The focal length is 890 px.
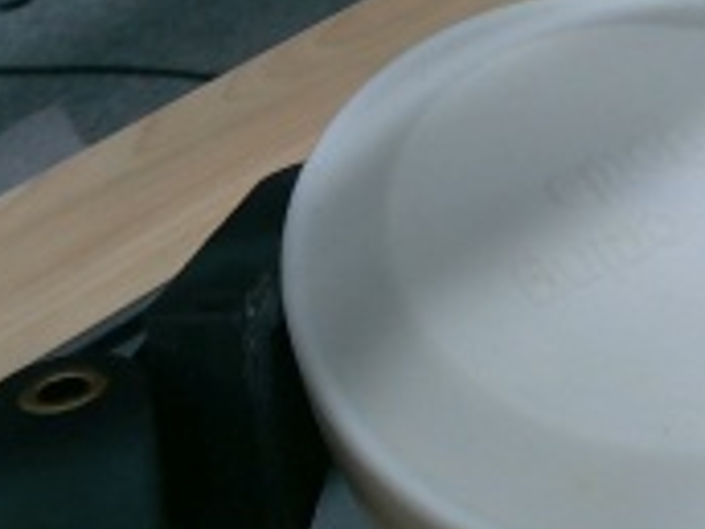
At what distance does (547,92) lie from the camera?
0.286 feet

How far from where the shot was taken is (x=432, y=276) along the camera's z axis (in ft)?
0.26

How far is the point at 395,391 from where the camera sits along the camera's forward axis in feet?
0.24

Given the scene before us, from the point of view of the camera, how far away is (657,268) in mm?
74

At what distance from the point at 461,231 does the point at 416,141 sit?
12mm

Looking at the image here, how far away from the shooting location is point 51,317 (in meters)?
0.34

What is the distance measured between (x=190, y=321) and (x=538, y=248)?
3.0 cm

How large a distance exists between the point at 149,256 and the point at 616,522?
0.30m

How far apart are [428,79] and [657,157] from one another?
2.5 cm

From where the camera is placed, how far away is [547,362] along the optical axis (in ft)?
0.23

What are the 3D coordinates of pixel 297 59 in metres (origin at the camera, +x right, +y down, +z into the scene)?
(-0.023, -0.091, 0.404)

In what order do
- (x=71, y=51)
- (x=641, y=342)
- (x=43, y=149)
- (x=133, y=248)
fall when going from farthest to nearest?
(x=71, y=51)
(x=43, y=149)
(x=133, y=248)
(x=641, y=342)

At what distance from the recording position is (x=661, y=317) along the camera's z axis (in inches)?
2.80

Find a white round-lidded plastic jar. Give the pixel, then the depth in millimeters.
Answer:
[657,317], 71 millimeters

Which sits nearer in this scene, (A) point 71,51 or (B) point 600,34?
(B) point 600,34

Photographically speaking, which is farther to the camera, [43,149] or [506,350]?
[43,149]

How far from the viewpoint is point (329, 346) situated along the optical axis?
0.08 meters

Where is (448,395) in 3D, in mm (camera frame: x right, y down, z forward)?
(8, 10, 71)
